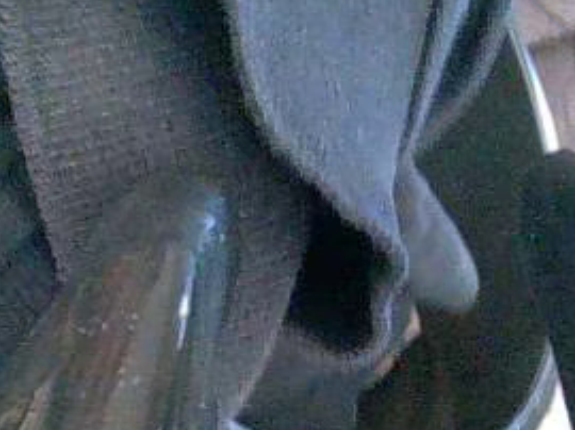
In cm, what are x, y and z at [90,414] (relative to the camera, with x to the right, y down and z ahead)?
(-1.4, 1.4, 6.2)

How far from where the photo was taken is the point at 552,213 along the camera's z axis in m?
0.097

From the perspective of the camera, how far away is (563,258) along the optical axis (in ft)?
0.309

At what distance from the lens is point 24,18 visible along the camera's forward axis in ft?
0.332

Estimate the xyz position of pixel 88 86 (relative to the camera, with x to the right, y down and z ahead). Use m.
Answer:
(-0.025, -0.016, 0.105)

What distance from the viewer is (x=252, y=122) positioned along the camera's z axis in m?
0.116

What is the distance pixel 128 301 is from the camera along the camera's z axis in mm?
70

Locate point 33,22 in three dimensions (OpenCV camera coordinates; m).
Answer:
(-0.031, -0.023, 0.102)

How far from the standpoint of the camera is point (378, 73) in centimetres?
13.1

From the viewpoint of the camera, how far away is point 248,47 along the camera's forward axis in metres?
0.106

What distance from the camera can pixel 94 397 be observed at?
2.47 inches

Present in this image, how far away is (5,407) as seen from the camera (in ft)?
0.211
